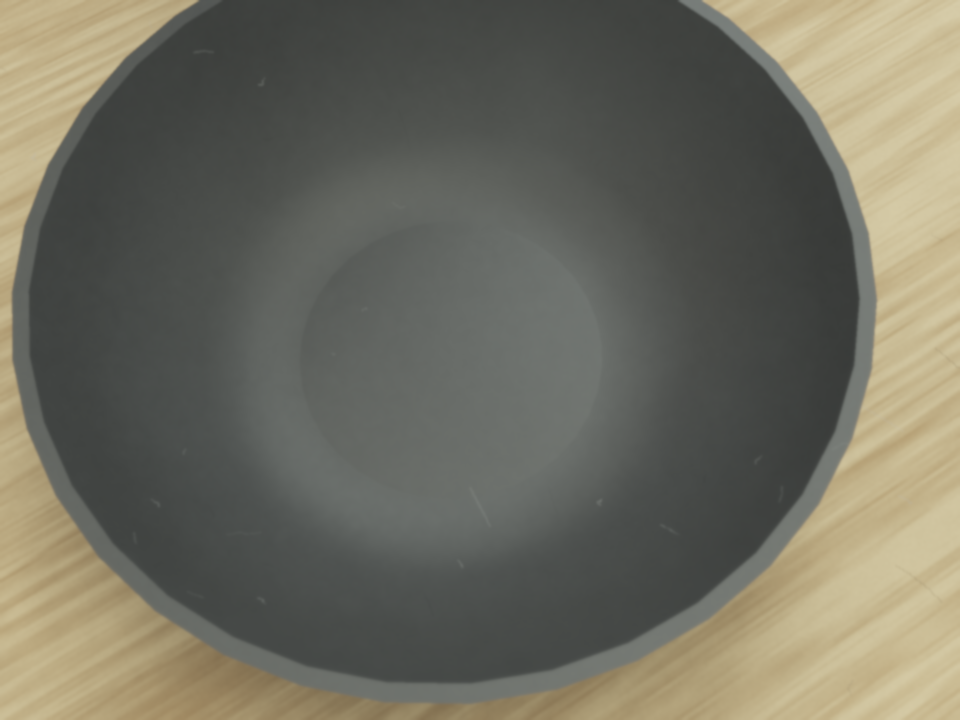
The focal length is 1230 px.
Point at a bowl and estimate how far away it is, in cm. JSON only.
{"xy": [443, 332], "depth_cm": 25.5}
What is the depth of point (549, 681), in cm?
18.8
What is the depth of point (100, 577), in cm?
24.0
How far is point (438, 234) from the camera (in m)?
0.264
